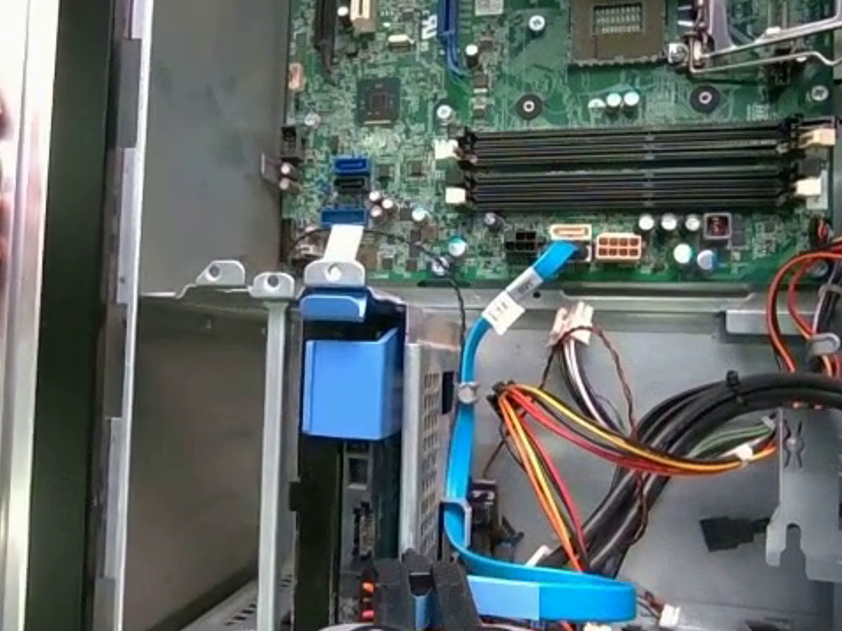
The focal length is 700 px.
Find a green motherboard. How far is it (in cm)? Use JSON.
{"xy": [566, 76], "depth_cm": 31.4}
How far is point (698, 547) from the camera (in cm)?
30.5
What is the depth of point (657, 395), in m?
0.308
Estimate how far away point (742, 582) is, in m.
0.300
